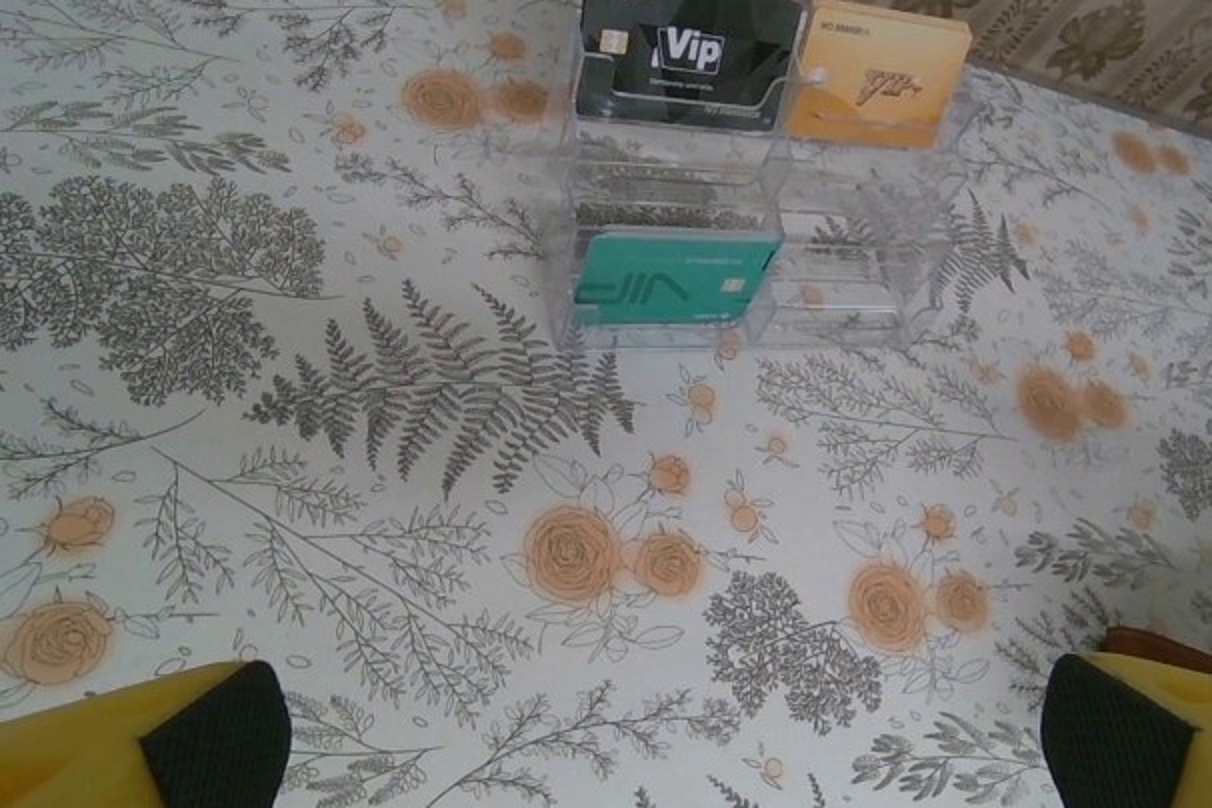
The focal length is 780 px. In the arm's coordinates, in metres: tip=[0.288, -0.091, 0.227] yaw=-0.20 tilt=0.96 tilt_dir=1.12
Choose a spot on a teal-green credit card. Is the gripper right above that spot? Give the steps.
Teal-green credit card: at (647, 277)
Spot straight below the gripper: (460, 767)
Gap right in the picture: about 0.058 m
Gap up in the picture: about 0.196 m
Picture right, in the arm's axes = (cos(yaw), sin(yaw)) = (cos(-0.20), sin(-0.20)) = (0.980, -0.199)
Picture up, in the arm's axes = (-sin(yaw), cos(yaw)) = (0.199, 0.980)
Move = gap right * picture right + gap up * picture up = 0.058 * (0.980, -0.199) + 0.196 * (0.199, 0.980) = (0.096, 0.181) m
Target = tip + move = (0.288, -0.091) + (0.096, 0.181) = (0.384, 0.090) m
Length of the move = sqrt(0.096^2 + 0.181^2) = 0.205 m
Lined up (within 0.02 m)? 0.205 >= 0.02, so no
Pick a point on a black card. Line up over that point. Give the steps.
Black card: at (683, 49)
Spot straight below the gripper: (460, 767)
Gap right in the picture: about 0.052 m
Gap up in the picture: about 0.266 m
Picture right, in the arm's axes = (cos(yaw), sin(yaw)) = (cos(-0.20), sin(-0.20)) = (0.980, -0.199)
Picture up, in the arm's axes = (-sin(yaw), cos(yaw)) = (0.199, 0.980)
Move = gap right * picture right + gap up * picture up = 0.052 * (0.980, -0.199) + 0.266 * (0.199, 0.980) = (0.104, 0.250) m
Target = tip + move = (0.288, -0.091) + (0.104, 0.250) = (0.392, 0.159) m
Length of the move = sqrt(0.104^2 + 0.250^2) = 0.271 m
Lined up to begin with (within 0.02 m)? 0.271 >= 0.02, so no
